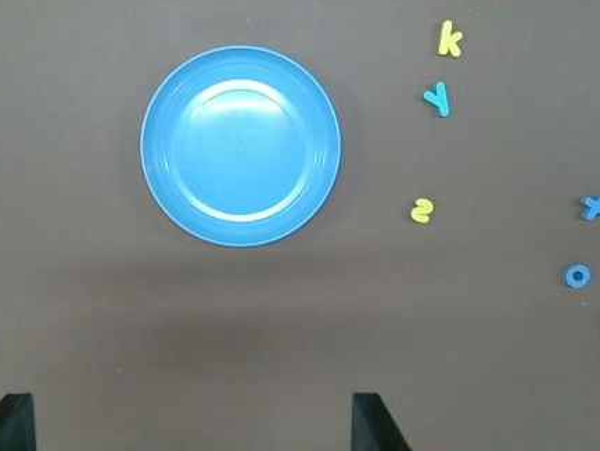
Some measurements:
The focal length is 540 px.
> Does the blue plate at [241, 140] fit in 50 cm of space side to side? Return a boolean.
True
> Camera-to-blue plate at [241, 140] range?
55 cm.
